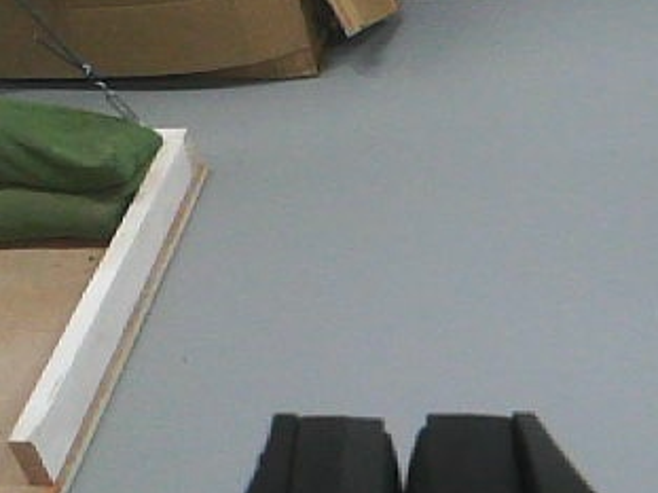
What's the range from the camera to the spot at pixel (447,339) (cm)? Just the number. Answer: 142.7
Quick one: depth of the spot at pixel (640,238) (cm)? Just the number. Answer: 153.1
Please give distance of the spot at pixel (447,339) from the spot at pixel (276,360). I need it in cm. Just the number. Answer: 23.5
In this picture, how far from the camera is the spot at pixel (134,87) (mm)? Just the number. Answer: 2101
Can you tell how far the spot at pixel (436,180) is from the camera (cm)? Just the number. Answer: 171.8
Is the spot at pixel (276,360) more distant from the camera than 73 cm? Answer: Yes.
